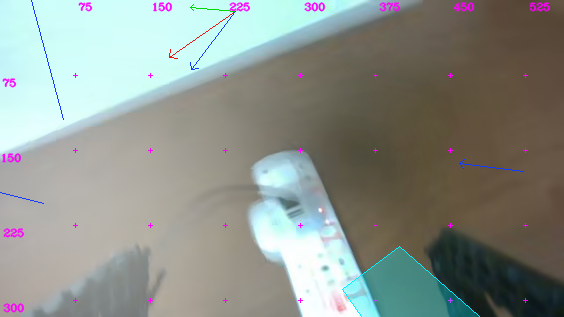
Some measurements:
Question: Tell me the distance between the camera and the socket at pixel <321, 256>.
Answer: I'd estimate 10.9 inches.

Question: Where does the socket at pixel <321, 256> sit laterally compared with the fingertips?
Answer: Around 1.6 inches right.

